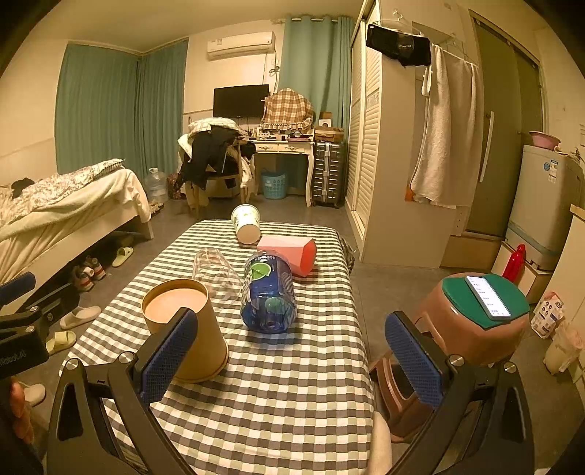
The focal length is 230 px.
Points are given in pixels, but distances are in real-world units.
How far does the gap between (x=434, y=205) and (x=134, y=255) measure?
205.6 cm

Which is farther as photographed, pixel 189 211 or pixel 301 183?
pixel 301 183

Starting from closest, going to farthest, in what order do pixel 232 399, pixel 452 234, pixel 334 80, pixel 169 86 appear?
pixel 232 399
pixel 452 234
pixel 334 80
pixel 169 86

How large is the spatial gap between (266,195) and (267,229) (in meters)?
2.13

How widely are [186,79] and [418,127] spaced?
3036 millimetres

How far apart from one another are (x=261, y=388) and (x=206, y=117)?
3144 mm

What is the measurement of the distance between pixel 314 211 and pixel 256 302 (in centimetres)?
209.4

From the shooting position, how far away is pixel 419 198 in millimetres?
1158

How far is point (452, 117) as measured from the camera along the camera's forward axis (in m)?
0.86

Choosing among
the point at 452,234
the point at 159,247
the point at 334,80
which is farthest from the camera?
the point at 334,80

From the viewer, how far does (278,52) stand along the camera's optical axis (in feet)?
6.61

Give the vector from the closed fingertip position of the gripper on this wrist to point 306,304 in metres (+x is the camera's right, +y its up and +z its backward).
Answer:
(0.020, -0.050, -0.191)

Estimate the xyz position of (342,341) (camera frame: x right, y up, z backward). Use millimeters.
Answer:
(61, -118, -254)

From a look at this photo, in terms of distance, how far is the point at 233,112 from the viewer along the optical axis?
7.820ft

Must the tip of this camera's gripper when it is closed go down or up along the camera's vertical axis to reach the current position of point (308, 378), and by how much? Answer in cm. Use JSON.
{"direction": "down", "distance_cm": 10.5}

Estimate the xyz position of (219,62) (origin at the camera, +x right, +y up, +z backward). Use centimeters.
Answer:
(-96.4, 240.0, -212.5)

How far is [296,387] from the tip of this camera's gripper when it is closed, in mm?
130

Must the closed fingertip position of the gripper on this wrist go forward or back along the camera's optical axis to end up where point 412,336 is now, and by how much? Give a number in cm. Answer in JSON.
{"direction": "back", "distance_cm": 5.1}

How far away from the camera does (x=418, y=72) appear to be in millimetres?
832

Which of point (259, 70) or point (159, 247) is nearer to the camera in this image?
point (159, 247)

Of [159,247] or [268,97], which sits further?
[268,97]

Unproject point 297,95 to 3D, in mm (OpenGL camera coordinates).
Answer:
(57, 1728, -2195)

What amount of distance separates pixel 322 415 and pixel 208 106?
3206mm

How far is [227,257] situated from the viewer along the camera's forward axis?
441 mm

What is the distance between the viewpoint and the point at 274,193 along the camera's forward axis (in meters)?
2.56

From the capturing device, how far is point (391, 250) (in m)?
1.33

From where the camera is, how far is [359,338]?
268 mm
